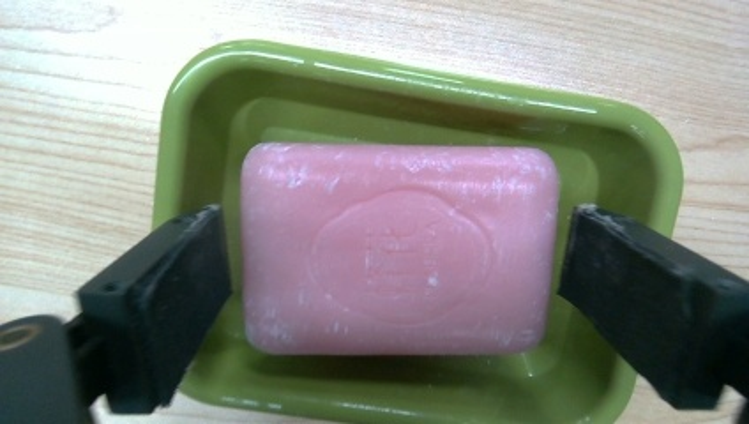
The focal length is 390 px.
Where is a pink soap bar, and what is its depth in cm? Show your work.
Position in the image: (398, 248)
Opposite edges: (242, 249), (553, 249)
Size in pixels = 553 - 242 = 311 px
Actual size ≈ 6.0 cm
Depth = focal length * actual size / size in pixels = 390 * 6.0 / 311 = 7.5 cm
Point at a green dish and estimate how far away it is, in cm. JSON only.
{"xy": [424, 80], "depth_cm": 8.7}
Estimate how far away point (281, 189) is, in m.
0.069
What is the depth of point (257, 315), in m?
0.075
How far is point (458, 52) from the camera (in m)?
0.125
